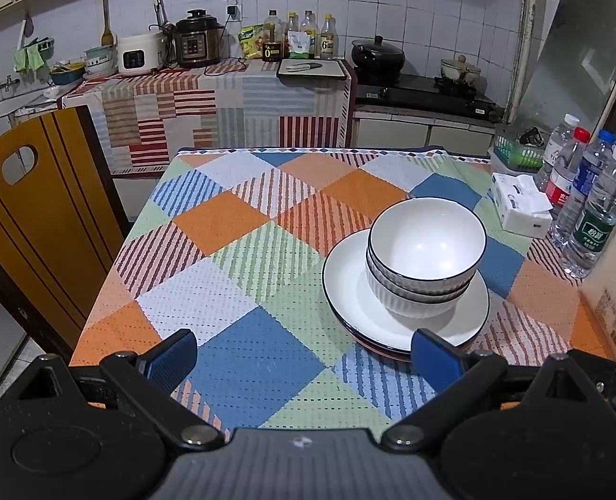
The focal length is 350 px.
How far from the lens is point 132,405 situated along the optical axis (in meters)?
0.070

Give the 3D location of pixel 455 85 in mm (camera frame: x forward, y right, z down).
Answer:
(1461, 717, -793)

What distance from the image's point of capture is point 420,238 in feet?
1.195

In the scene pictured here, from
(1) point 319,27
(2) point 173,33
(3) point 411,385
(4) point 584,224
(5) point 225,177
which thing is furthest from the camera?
(1) point 319,27

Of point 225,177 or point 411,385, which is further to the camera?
point 225,177

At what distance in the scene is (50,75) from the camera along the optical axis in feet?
4.369

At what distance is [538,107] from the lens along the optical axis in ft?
3.565

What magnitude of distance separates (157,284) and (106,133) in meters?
1.320

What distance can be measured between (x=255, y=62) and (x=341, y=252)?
138.9 centimetres

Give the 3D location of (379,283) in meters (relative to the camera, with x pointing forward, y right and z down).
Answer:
(0.340, 0.070, 0.033)

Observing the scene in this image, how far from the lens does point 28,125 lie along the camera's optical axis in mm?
463

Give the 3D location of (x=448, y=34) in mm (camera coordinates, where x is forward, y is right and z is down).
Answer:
(1505, 753, -1141)

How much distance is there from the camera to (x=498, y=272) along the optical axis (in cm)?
47.6

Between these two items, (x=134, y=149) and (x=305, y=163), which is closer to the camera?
(x=305, y=163)

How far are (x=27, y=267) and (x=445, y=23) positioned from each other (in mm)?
1993

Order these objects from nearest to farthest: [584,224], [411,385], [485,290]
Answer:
[411,385], [485,290], [584,224]

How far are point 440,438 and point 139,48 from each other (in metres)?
1.756

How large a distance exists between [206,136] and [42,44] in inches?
49.55

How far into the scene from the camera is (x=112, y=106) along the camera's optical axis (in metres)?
1.304

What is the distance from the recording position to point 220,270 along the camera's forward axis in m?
0.471

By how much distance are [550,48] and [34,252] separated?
1.616 meters

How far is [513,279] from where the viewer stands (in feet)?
1.523
